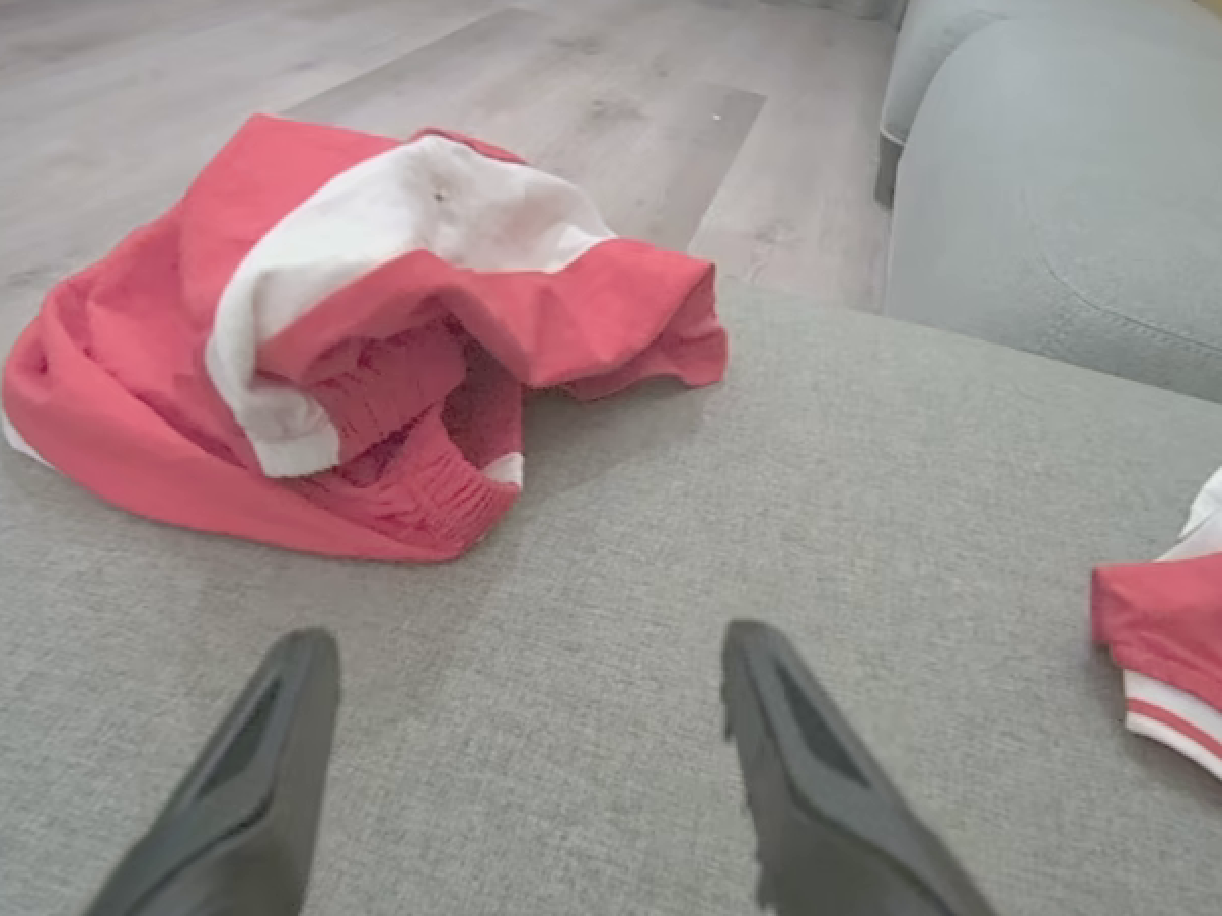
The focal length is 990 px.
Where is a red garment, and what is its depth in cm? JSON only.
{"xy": [268, 377], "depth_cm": 21.1}
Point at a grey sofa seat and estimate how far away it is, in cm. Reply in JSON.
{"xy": [1178, 230], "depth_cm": 66.2}
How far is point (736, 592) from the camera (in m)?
0.26
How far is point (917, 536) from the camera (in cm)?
29.0
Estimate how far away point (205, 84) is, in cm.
173.5
